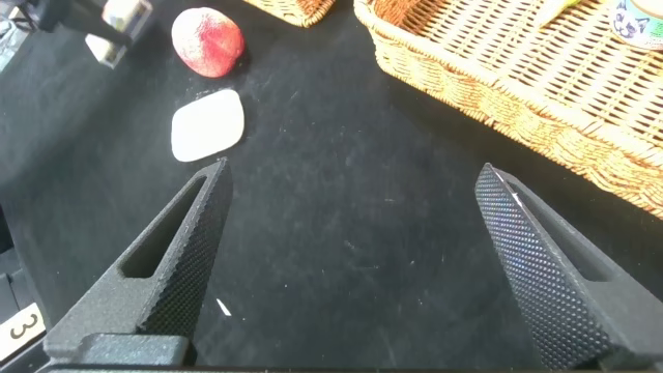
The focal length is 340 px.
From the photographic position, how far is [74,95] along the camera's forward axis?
0.501m

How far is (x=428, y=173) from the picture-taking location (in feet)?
0.888

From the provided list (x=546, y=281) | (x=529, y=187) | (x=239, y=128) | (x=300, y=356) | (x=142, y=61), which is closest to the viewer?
(x=546, y=281)

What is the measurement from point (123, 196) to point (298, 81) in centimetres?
25.6

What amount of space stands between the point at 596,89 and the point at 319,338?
277 mm

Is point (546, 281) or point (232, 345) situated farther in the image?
point (232, 345)

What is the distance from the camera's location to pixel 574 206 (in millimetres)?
226

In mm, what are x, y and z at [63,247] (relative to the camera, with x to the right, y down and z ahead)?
(-340, 73, 427)

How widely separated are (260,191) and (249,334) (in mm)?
131

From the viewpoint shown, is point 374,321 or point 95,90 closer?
point 374,321

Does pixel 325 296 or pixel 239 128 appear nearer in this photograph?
pixel 325 296

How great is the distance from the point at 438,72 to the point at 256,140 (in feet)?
0.618

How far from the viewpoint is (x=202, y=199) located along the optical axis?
0.333 feet

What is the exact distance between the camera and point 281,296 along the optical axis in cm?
29.2

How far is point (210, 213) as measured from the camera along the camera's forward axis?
0.104 m

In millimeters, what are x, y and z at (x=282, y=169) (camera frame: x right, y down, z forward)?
(-45, -20, 326)

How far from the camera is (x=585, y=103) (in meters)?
0.237

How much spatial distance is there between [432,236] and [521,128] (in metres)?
0.099

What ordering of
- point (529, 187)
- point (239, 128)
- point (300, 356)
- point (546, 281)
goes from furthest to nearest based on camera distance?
point (239, 128) → point (300, 356) → point (529, 187) → point (546, 281)

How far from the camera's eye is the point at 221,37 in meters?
0.347

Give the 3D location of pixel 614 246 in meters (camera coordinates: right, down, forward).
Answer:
(0.182, 0.035, 0.212)

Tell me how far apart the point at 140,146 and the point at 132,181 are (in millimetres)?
45

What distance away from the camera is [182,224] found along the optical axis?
0.093m
